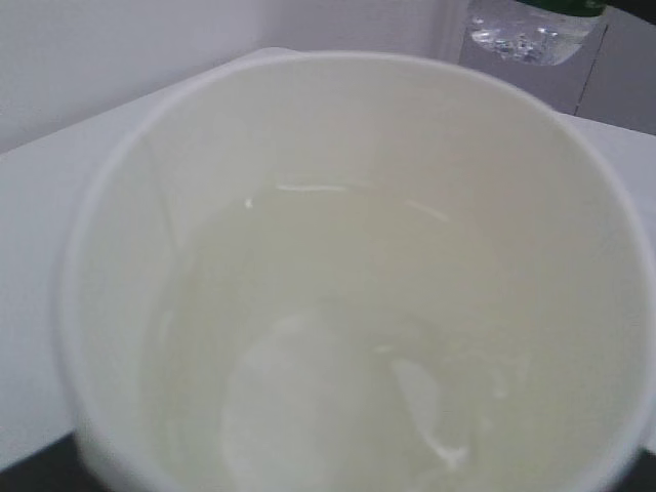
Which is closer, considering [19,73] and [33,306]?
[33,306]

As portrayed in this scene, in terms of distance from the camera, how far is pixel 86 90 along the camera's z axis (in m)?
0.472

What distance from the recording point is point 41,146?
420 millimetres

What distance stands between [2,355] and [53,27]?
29.4 centimetres

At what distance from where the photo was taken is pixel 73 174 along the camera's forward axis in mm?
388

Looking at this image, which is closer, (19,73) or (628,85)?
(19,73)

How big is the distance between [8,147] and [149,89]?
0.158 metres

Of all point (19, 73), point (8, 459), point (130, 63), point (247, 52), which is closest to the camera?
point (8, 459)

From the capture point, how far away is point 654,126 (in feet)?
5.291

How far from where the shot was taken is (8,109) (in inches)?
16.25

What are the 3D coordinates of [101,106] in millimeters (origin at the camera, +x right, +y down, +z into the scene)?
(-219, -120, 493)

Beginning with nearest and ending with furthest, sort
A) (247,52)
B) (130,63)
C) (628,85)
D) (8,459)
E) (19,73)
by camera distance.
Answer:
1. (8,459)
2. (19,73)
3. (130,63)
4. (247,52)
5. (628,85)

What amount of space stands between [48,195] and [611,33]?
174.2cm

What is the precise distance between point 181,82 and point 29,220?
0.939ft

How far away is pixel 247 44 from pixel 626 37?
4.679 ft

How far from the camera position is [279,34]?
0.703m

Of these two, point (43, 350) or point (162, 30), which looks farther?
point (162, 30)

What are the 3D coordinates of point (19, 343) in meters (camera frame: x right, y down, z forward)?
(-0.155, 0.058, 0.256)

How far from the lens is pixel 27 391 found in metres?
0.234

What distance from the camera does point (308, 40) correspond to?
30.31 inches

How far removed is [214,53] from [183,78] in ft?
0.180

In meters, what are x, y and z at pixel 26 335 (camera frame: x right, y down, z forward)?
(-0.155, 0.054, 0.261)

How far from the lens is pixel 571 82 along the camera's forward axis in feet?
5.555
